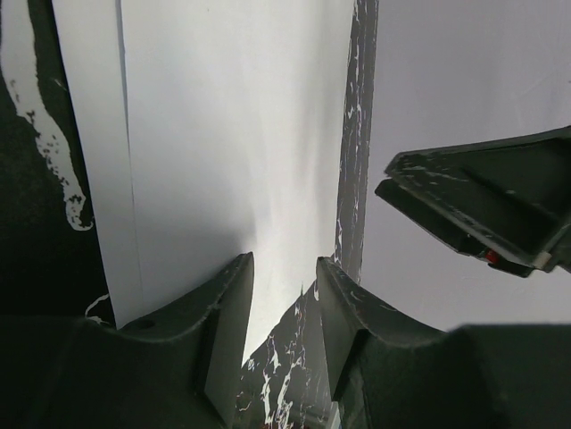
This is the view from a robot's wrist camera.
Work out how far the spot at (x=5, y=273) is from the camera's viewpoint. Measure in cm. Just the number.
6.3
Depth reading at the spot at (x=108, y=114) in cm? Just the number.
7.7
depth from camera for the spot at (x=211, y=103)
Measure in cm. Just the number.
10.9
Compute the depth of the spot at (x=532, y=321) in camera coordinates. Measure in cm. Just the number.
46.9
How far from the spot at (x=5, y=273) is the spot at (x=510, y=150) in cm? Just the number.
19.7
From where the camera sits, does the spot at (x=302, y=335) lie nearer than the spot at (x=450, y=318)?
Yes
